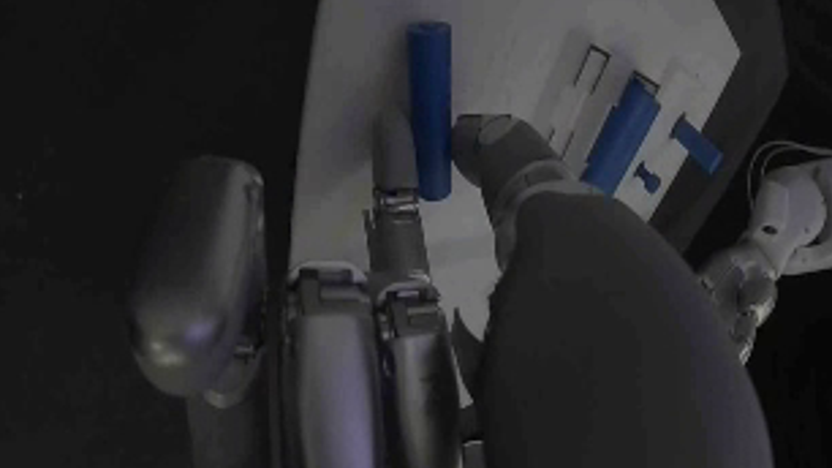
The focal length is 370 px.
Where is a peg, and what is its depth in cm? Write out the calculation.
Location: (430, 110)
Endpoints: (428, 23), (428, 199)
Size in pixels = 199 - 23 = 176 px
Real size: about 5.7 cm
Distance = focal length * real size / size in pixels = 370 * 5.7 / 176 = 12.0 cm
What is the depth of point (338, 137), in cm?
12.3
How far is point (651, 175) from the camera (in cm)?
26.0
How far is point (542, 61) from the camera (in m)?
0.157
